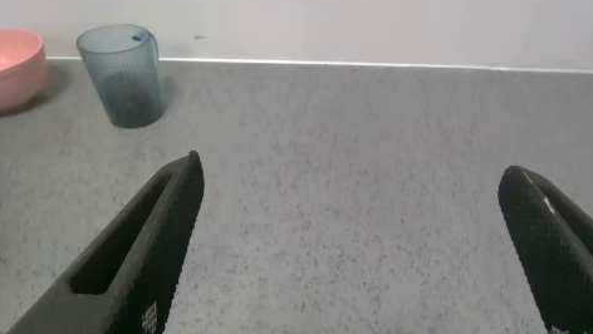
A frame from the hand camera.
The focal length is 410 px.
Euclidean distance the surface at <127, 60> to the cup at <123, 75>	22 mm
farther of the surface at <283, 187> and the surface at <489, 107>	the surface at <489, 107>
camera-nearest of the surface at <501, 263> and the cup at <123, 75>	the surface at <501, 263>
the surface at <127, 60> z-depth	497 mm
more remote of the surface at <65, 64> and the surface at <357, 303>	the surface at <65, 64>
